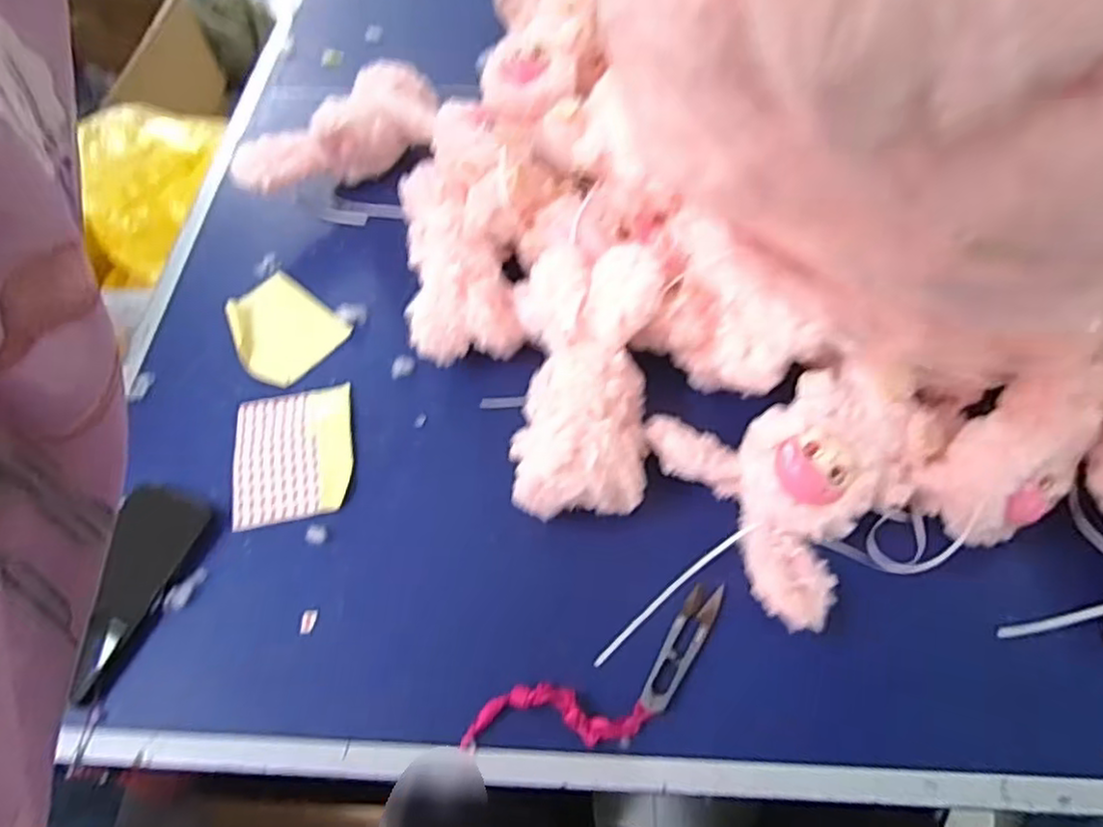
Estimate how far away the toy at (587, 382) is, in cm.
57.1
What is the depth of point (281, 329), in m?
0.669
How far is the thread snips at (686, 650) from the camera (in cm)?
49.4
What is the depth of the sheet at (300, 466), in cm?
60.3
